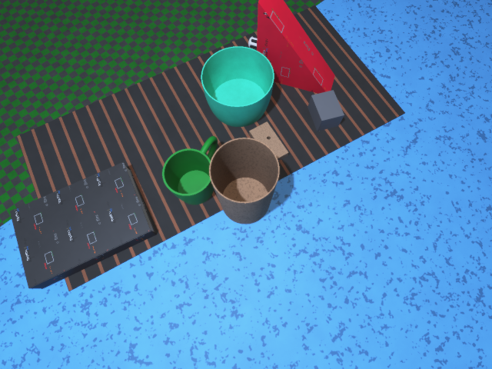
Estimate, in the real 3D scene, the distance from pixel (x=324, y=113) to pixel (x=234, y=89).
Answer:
About 17.2 centimeters
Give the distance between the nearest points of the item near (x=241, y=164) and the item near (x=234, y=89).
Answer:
About 8.6 centimeters
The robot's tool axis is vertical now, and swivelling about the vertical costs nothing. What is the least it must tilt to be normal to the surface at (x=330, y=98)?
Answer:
About 0°
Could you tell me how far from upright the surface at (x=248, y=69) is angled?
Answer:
About 7°
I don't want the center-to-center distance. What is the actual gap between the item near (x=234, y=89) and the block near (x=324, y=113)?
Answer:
About 6.7 centimeters
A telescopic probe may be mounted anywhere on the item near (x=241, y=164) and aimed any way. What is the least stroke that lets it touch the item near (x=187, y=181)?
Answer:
About 0.8 centimeters
